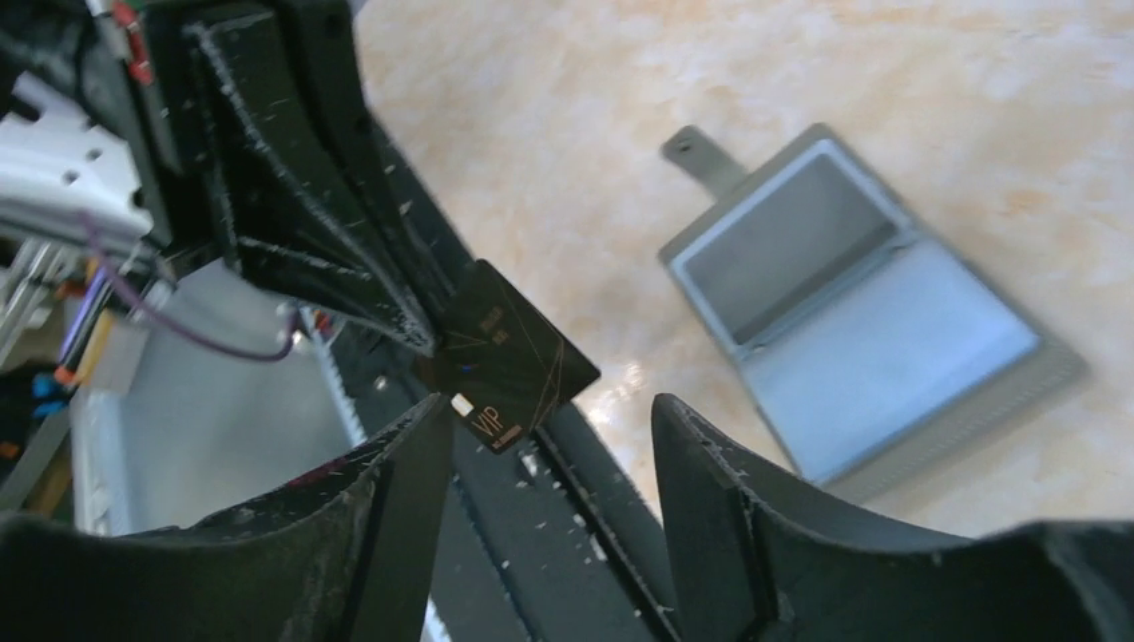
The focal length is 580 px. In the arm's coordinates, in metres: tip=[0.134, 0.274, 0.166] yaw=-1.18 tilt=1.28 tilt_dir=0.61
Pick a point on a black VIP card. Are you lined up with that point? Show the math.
Black VIP card: at (510, 368)
Going straight down, the gripper lands at: (744, 460)
Offset right in the picture ≈ -0.042 m
Offset up in the picture ≈ 0.023 m
Picture right, in the arm's axes = (cos(yaw), sin(yaw)) = (cos(-1.18), sin(-1.18)) = (0.381, -0.925)
Picture up, in the arm's axes = (-sin(yaw), cos(yaw)) = (0.925, 0.381)
Move = offset right * picture right + offset up * picture up = -0.042 * (0.381, -0.925) + 0.023 * (0.925, 0.381) = (0.005, 0.048) m
Goal = tip + move = (0.134, 0.274) + (0.005, 0.048) = (0.139, 0.322) m
Distance to move = sqrt(0.005^2 + 0.048^2) = 0.048 m
Lined up (within 0.02 m)? 0.048 >= 0.02, so no
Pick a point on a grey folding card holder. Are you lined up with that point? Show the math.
Grey folding card holder: at (887, 353)
Going straight down, the gripper lands at: (744, 460)
Offset right in the picture ≈ 0.067 m
Offset up in the picture ≈ 0.035 m
Picture right, in the arm's axes = (cos(yaw), sin(yaw)) = (cos(-1.18), sin(-1.18)) = (0.381, -0.925)
Picture up, in the arm's axes = (-sin(yaw), cos(yaw)) = (0.925, 0.381)
Move = offset right * picture right + offset up * picture up = 0.067 * (0.381, -0.925) + 0.035 * (0.925, 0.381) = (0.058, -0.049) m
Goal = tip + move = (0.134, 0.274) + (0.058, -0.049) = (0.192, 0.225) m
Distance to move = sqrt(0.058^2 + (-0.049)^2) = 0.076 m
Lined up (within 0.02 m)? 0.076 >= 0.02, so no
